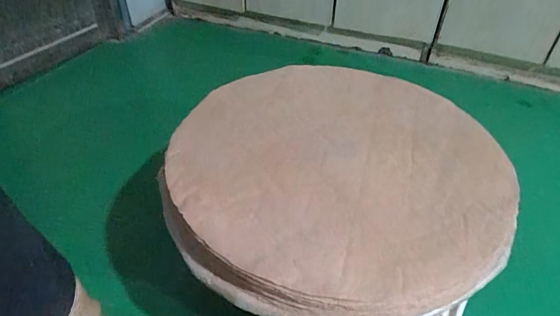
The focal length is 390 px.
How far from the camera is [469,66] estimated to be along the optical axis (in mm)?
1373

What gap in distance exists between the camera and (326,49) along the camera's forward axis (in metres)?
1.49

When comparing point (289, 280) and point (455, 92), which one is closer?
point (289, 280)

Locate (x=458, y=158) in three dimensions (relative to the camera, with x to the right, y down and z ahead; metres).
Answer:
(0.291, -0.001, 0.653)

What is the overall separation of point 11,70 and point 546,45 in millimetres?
1681

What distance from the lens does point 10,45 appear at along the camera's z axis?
1.14 m

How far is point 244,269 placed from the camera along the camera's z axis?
48.6 centimetres

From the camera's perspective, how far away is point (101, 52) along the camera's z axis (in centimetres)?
130.1

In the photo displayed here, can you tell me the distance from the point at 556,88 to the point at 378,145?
978mm

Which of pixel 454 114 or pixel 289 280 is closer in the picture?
pixel 289 280

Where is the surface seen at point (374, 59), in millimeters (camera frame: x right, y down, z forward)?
(357, -373, 1485)

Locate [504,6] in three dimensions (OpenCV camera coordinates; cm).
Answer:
(73.8, -50.0, 130.1)

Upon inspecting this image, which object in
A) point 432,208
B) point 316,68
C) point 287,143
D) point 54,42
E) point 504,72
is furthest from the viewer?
point 504,72

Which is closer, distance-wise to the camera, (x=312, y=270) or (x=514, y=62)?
(x=312, y=270)

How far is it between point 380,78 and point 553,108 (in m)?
0.82

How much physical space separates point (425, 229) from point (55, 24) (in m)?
1.26

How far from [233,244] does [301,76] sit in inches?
16.42

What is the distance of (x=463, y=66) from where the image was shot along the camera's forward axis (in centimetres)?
138.2

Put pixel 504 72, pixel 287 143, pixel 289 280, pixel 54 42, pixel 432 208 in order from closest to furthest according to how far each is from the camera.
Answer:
pixel 289 280 → pixel 432 208 → pixel 287 143 → pixel 54 42 → pixel 504 72

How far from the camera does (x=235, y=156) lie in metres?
0.64

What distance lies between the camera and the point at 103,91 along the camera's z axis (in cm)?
131.3

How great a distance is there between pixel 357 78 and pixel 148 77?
31.84 inches

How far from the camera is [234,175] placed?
607 mm
